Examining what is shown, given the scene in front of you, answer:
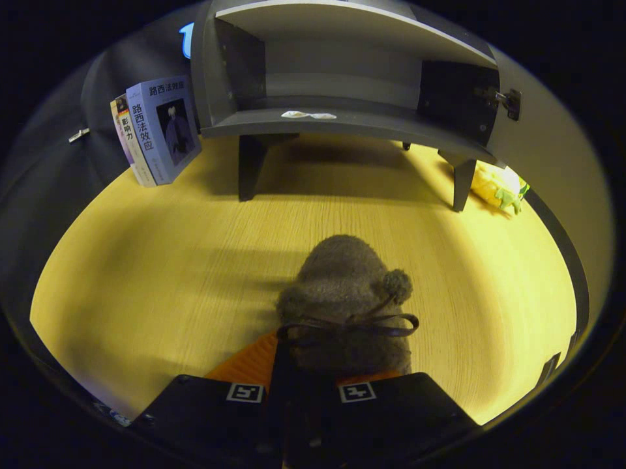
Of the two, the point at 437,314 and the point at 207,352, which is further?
the point at 437,314

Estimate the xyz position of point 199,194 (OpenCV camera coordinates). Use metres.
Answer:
(-0.176, -0.074, 0.296)

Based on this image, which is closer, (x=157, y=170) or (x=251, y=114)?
(x=251, y=114)

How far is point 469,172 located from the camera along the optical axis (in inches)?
8.91

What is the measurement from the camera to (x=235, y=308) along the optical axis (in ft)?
0.550

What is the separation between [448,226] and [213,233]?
0.305 metres

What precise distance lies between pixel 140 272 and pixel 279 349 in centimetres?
20.4

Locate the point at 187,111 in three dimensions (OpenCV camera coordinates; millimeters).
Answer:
(-252, -295, 310)

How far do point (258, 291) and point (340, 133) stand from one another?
0.184 m

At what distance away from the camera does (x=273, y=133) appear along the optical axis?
0.177m

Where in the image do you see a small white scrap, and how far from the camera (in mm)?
[299,114], 194 mm

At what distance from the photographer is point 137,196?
298 mm

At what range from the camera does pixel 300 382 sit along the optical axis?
2.86 inches

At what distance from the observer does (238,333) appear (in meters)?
0.150

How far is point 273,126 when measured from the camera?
0.569 ft

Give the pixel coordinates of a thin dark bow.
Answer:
(402, 331)

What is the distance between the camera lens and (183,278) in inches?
7.41

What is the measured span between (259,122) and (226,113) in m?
0.067

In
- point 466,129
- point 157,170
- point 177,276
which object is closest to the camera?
point 177,276
